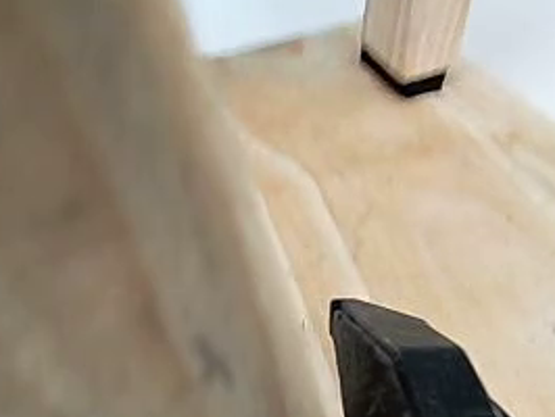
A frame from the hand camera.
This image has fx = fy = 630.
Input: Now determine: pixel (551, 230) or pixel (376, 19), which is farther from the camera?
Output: Pixel (376, 19)
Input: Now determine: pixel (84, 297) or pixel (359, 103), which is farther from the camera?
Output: Pixel (359, 103)
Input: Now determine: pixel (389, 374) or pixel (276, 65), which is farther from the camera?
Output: Pixel (276, 65)
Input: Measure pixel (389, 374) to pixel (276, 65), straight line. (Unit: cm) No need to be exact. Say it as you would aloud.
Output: Twenty-one centimetres
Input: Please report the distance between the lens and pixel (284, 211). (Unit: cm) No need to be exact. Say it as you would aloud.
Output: Twenty centimetres
